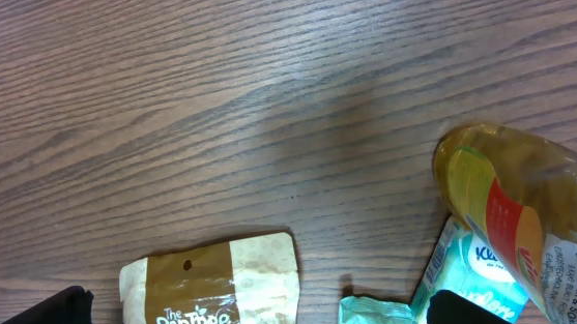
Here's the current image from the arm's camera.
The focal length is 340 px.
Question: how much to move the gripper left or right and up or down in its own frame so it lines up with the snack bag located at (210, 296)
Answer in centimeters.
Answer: 4.0 cm left and 9.6 cm down.

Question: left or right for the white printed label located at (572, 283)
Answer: Right.

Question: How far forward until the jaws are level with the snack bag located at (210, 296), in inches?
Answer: About 4.2 in.

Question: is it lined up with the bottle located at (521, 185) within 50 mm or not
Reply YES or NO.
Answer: NO.

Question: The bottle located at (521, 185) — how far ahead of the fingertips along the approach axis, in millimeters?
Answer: About 33 mm.

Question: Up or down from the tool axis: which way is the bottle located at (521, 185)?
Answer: Up.

